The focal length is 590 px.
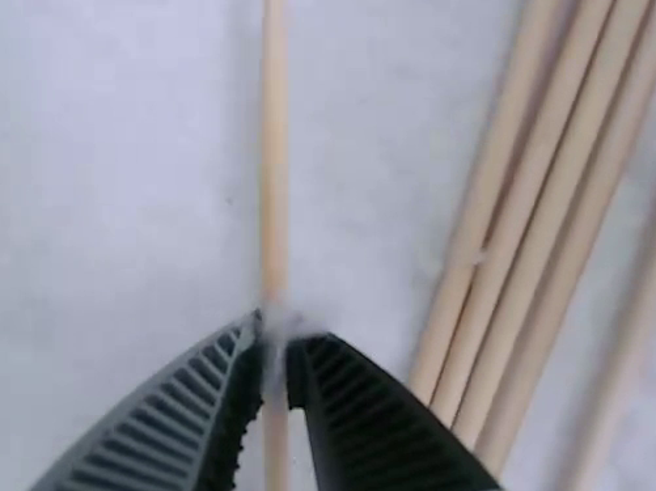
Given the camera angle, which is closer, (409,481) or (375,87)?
(409,481)

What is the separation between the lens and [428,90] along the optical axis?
0.137m

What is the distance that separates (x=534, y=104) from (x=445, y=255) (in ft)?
0.134

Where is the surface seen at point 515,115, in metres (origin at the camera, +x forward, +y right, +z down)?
(0.136, 0.042, -0.029)

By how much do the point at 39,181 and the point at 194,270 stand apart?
0.044 meters

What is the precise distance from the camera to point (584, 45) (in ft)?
0.430

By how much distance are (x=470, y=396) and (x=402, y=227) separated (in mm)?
46

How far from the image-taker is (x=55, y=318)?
156 mm

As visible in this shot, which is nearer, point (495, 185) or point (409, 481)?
point (409, 481)

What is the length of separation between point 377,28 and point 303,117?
0.026 m

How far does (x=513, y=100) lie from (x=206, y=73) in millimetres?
71

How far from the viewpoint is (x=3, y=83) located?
137 millimetres

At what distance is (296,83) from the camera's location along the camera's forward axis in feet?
0.448

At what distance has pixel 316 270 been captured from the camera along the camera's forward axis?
15.1 cm

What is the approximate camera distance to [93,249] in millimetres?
149

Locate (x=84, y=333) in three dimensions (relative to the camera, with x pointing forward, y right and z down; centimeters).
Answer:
(15.7, -6.5, 2.4)

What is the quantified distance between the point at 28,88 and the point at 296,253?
2.99 inches

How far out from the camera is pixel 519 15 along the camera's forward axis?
132 millimetres

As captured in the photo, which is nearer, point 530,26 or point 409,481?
point 409,481

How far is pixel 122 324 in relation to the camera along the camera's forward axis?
0.511ft

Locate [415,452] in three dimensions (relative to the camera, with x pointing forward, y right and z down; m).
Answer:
(0.096, 0.014, 0.032)
